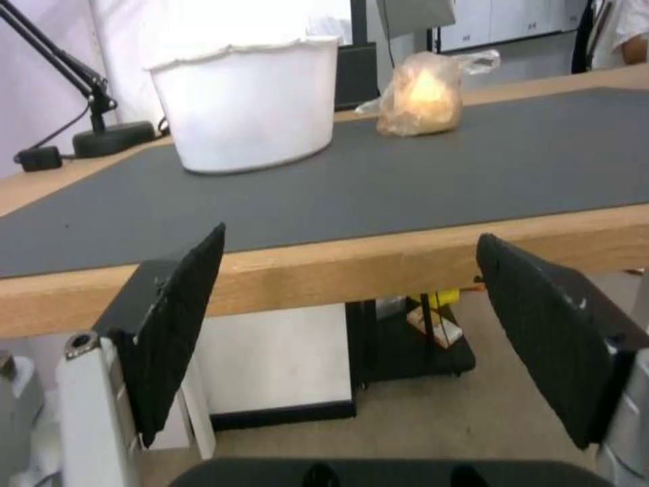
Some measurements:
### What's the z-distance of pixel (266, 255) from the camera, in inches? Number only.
8.1

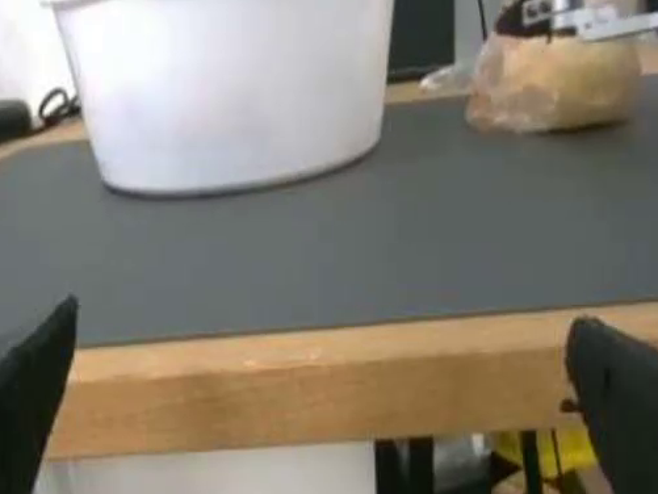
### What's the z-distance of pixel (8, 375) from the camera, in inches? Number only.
3.8

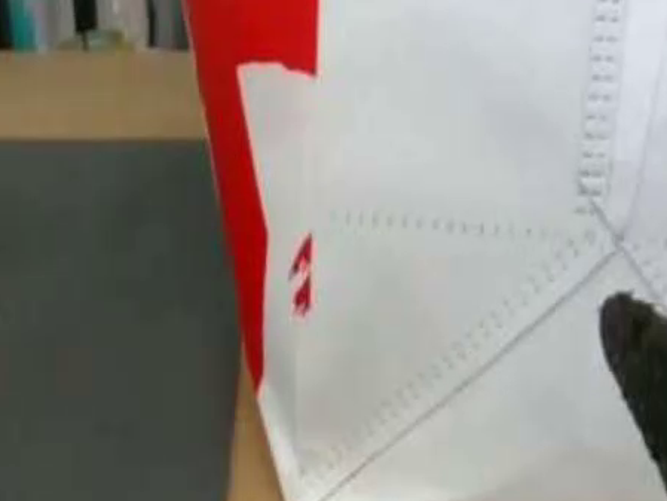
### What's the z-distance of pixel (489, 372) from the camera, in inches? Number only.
10.3

